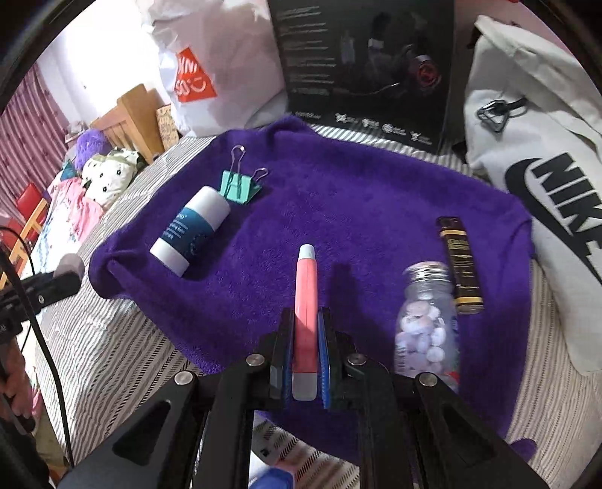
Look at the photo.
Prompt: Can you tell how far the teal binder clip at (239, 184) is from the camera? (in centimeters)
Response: 20.5 centimeters

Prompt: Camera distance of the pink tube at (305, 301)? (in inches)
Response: 4.7 inches

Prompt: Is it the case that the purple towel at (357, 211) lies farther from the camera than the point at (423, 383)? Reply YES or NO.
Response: YES

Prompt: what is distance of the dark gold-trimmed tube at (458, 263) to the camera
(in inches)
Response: 5.4 inches

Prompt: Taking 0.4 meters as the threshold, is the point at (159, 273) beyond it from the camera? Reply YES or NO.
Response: NO

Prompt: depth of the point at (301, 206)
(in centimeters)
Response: 19.9 centimeters

